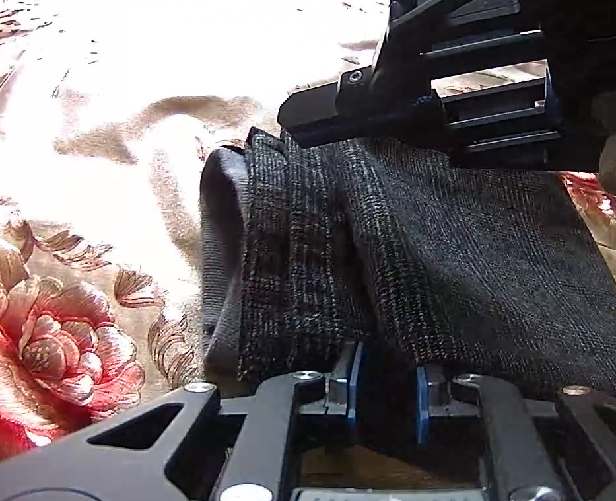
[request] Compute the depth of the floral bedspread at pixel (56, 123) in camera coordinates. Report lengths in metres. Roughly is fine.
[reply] Maybe 0.27 metres.
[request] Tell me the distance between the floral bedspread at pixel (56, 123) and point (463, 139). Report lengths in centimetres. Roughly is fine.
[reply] approx 23 centimetres
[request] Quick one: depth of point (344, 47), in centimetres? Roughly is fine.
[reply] Around 52 centimetres.
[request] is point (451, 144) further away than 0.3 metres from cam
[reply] no
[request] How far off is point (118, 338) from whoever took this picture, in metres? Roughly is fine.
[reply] Somewhere near 0.18 metres.
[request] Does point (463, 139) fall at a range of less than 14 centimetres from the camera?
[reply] no
